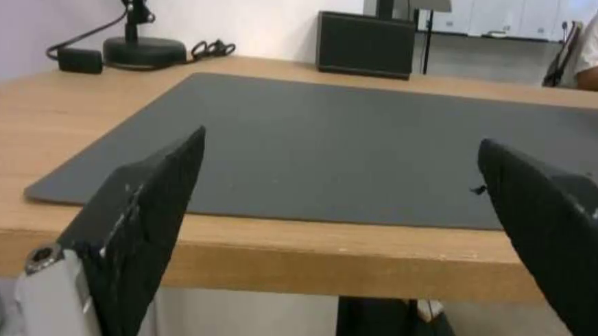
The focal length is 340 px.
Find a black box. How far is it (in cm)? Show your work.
Location: (363, 45)
Edges: (317, 40), (413, 49)
Apparent size = sqrt((413 - 317)**2 + (49 - 40)**2) = 96 px
Real size ~ 21.2 cm
Distance from the camera = focal length * real size / apparent size = 340 * 21.2 / 96 = 75.1 cm
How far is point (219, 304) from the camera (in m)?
1.030
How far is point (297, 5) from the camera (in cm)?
82.9
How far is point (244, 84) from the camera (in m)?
0.571
